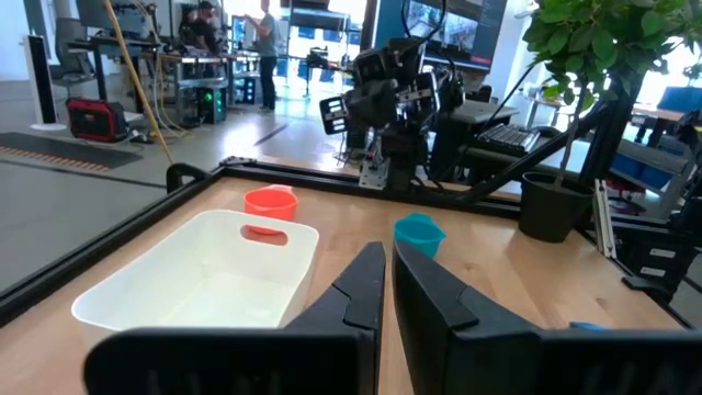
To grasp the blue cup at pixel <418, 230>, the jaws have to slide right.
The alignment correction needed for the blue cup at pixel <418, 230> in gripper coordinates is 8 centimetres to the right and 17 centimetres down.
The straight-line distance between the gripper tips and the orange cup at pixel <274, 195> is 41 centimetres.
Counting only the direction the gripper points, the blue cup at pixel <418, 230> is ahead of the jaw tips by 39 centimetres.
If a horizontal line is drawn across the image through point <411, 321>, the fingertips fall above it.
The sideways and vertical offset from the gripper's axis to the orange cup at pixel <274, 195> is 12 centimetres to the left and 11 centimetres down.
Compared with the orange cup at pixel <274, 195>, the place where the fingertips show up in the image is lower.
